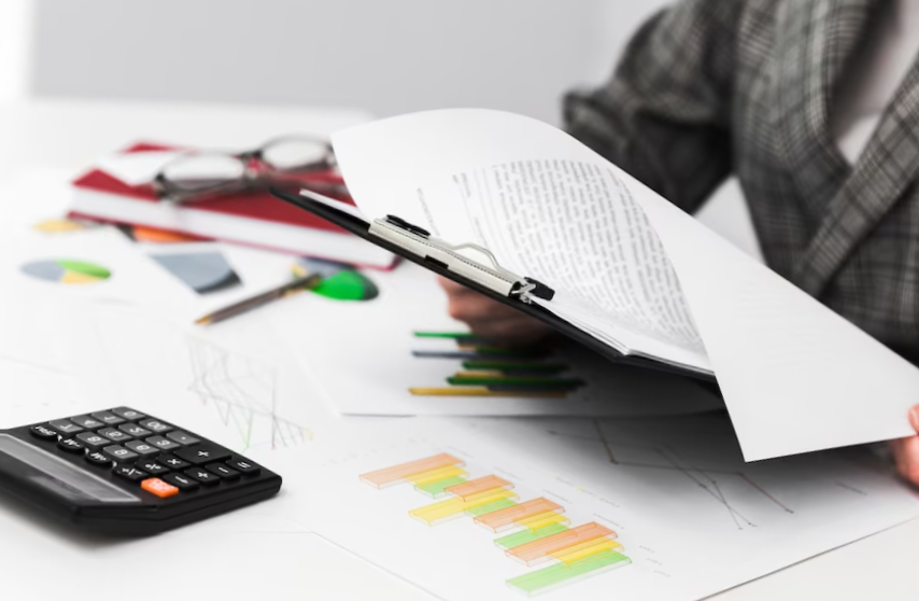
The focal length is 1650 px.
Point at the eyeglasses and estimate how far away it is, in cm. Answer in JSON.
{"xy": [250, 170], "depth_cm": 110.0}
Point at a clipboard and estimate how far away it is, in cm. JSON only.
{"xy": [469, 274], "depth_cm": 73.0}
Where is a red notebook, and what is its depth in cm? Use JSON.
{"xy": [222, 218], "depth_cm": 105.0}
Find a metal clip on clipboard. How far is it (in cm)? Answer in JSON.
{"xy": [460, 261], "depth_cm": 73.1}
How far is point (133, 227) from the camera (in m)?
1.05
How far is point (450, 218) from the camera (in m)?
0.77
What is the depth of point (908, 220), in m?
0.98
